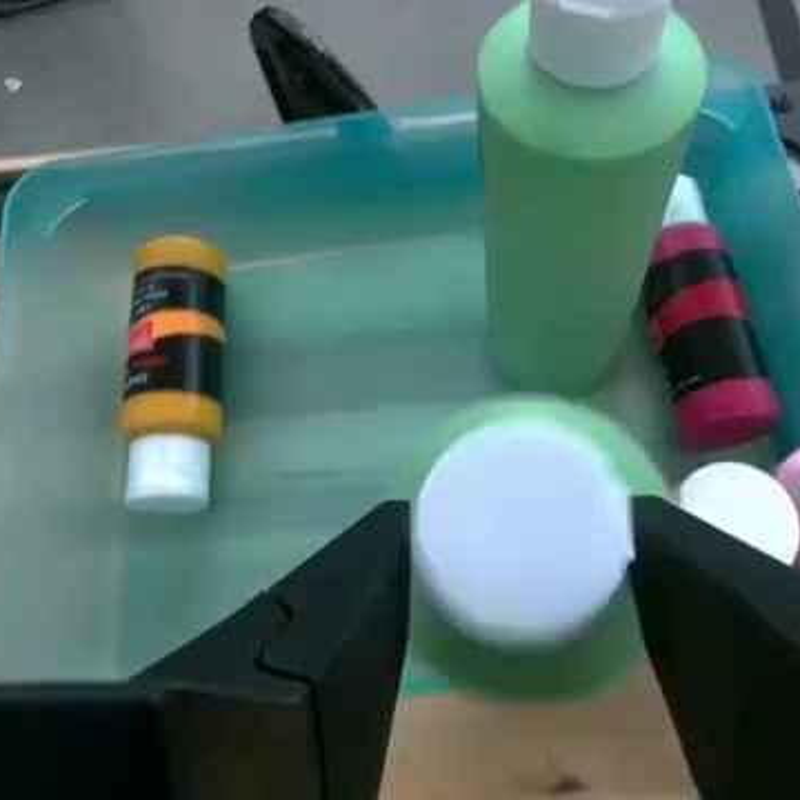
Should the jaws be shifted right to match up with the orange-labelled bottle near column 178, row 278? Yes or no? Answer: no
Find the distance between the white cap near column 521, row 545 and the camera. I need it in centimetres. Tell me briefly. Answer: That's 9.5 cm.
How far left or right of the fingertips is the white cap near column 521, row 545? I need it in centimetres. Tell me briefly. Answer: My estimate is 0.3 cm left.
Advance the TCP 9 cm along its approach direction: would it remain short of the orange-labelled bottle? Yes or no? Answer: yes
